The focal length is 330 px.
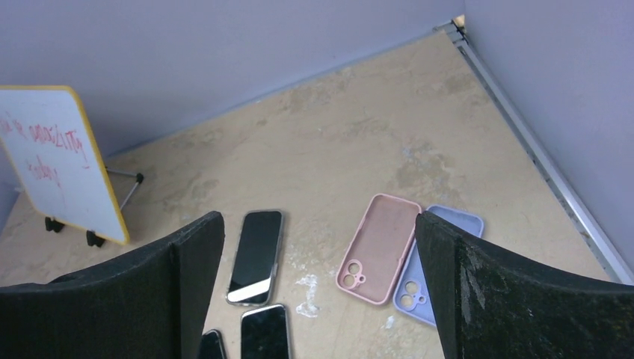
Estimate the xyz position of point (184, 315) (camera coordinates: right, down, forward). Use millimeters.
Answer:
(-46, 43, 106)

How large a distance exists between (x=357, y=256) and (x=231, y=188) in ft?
0.916

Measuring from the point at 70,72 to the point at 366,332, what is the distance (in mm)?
707

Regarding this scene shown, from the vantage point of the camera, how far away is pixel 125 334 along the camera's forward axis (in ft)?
0.244

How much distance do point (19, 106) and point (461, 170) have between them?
74.1 cm

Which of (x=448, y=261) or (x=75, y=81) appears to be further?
(x=75, y=81)

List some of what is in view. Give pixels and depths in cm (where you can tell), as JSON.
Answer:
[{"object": "lilac case", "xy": [464, 221]}, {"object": "pink case", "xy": [378, 248], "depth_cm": 45.0}]

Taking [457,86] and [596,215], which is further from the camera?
[457,86]

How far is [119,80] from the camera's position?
2.124ft

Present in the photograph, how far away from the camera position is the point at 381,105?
58.3cm

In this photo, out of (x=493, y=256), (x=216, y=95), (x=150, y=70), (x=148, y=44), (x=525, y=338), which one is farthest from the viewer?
(x=216, y=95)

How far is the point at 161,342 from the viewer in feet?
0.300

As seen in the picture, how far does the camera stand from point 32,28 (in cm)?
54.6

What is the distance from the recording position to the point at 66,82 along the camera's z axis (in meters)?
0.635

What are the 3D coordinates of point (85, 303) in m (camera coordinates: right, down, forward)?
(-0.046, 0.023, 0.062)

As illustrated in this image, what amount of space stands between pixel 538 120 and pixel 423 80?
20.6 cm

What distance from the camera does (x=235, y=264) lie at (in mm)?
504

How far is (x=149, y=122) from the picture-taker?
74.1 cm
